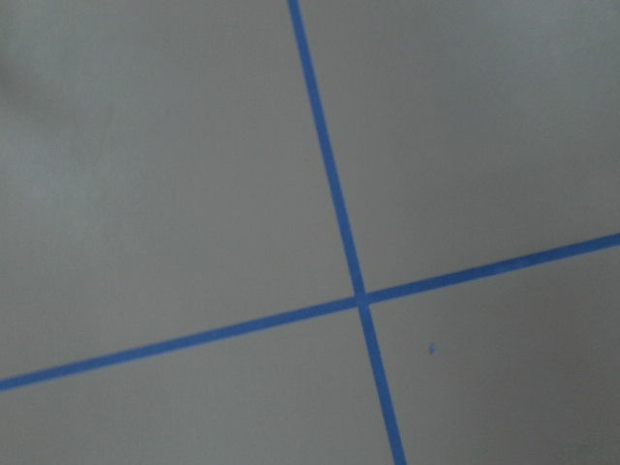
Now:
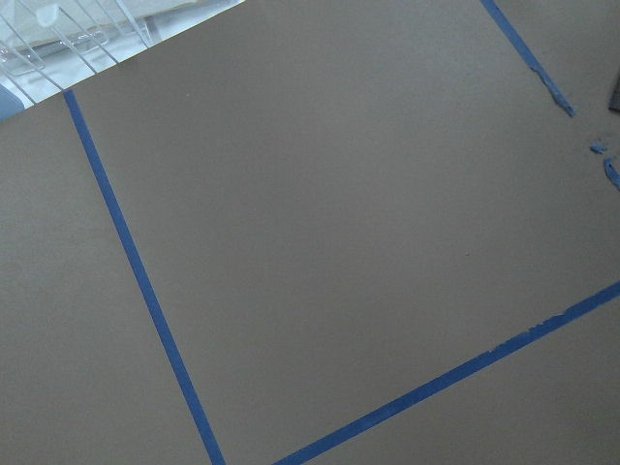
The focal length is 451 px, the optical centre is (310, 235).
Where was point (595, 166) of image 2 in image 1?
out of view
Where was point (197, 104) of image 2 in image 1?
out of view
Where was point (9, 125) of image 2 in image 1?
out of view
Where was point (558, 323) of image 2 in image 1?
out of view
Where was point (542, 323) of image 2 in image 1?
out of view
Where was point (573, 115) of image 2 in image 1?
out of view
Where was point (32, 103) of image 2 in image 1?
out of view
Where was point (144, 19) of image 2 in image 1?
out of view
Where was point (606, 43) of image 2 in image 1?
out of view
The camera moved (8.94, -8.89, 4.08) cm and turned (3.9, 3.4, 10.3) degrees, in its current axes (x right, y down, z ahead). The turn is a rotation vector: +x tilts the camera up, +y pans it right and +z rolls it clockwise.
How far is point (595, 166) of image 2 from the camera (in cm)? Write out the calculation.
Same point in image 1: out of view, so can't triangulate
Depth ≈ 39.0 cm
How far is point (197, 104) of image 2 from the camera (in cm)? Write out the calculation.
Same point in image 1: out of view, so can't triangulate
Depth ≈ 43.3 cm
